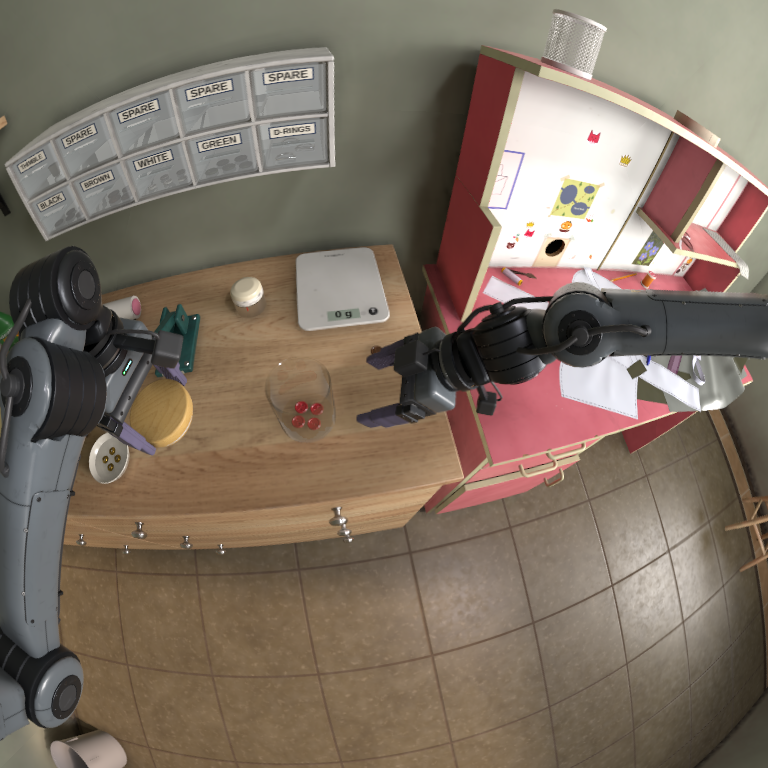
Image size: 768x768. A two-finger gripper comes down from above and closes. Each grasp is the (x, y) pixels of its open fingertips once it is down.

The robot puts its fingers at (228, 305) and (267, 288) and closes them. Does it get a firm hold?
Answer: Yes

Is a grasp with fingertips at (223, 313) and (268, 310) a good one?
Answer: No

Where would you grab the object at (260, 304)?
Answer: [[229, 305], [268, 290]]

